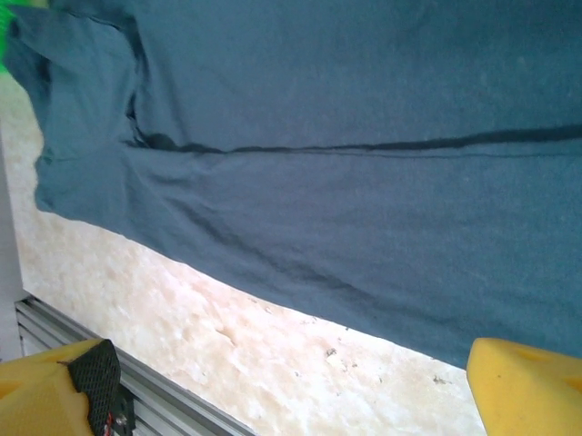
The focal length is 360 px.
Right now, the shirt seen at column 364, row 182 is 14.2 centimeters from the gripper tips.
